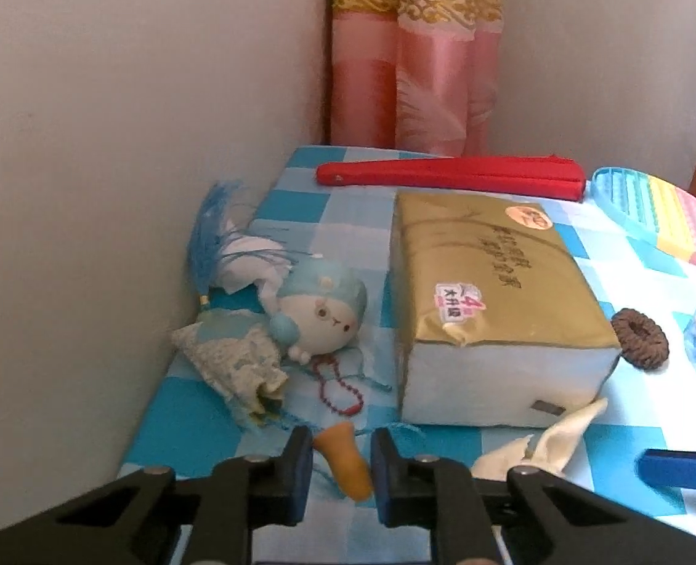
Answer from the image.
Question: Point [398, 135] closer than 400 mm to the lens?
[A] No
[B] Yes
Answer: A

Question: Tell me how far into the scene point [403, 287] sits, measured from the camera.
[A] 221 mm
[B] 158 mm
Answer: A

Question: is point [44, 495] behind point [120, 151] depth-wise
[A] Yes
[B] No
Answer: B

Question: How far apart, point to point, are point [44, 495] and point [481, 202]?
[A] 445 mm
[B] 267 mm
Answer: B

Question: Now find how far point [481, 38] is from point [76, 535].
[A] 668 mm
[B] 1312 mm
Answer: A

